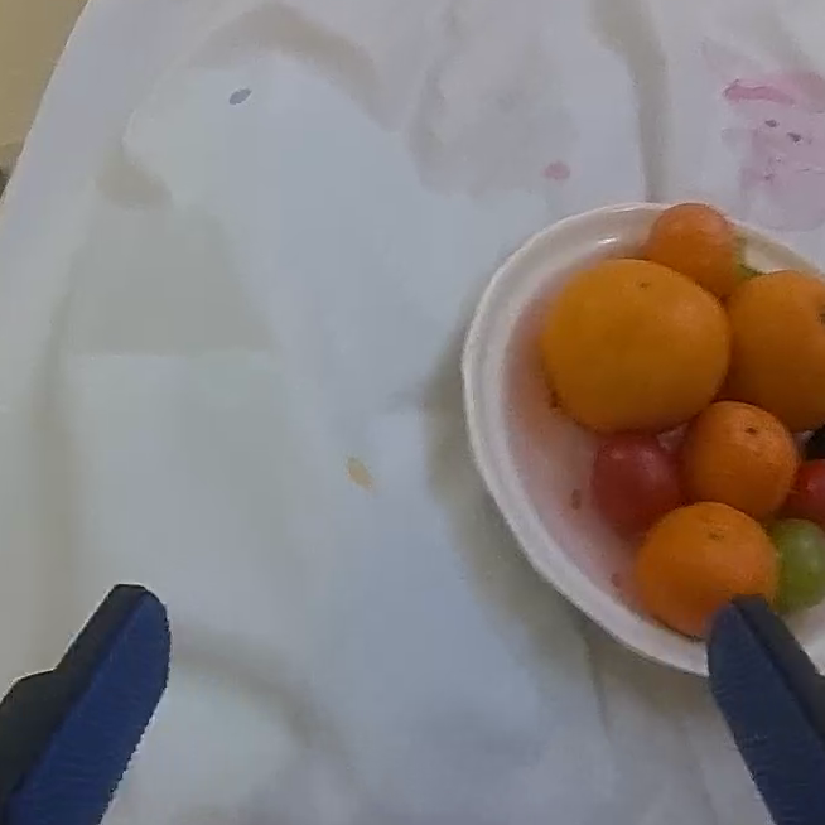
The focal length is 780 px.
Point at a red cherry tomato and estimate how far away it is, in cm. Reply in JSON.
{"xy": [637, 485], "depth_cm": 24.5}
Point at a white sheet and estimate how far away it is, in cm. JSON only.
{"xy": [428, 0], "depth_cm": 37.6}
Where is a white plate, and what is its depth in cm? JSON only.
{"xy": [532, 456], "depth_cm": 26.1}
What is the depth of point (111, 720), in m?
0.090
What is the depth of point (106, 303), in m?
0.264
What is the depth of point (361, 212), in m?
0.296
